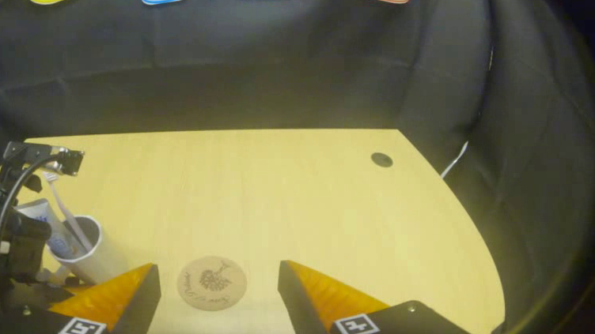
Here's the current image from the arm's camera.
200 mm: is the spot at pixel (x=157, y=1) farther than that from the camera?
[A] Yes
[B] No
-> A
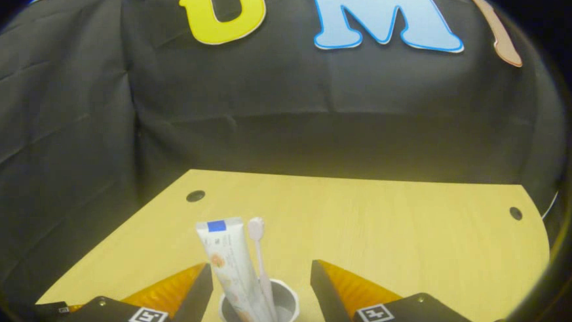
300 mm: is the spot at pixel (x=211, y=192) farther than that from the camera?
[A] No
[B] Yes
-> B
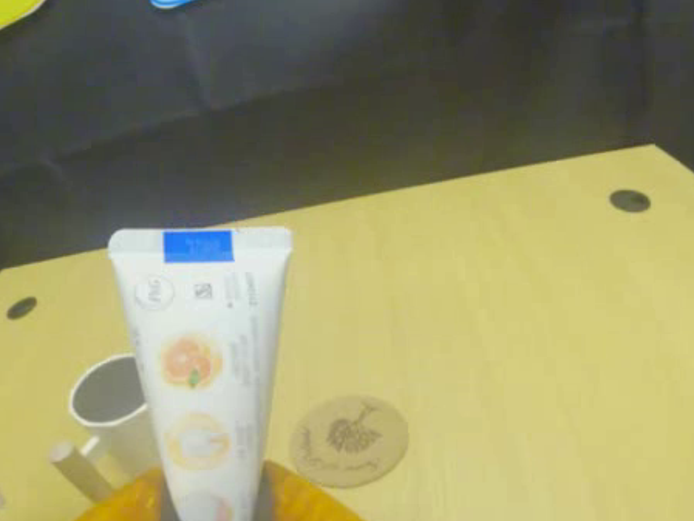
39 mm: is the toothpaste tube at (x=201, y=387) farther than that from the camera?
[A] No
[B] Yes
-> B
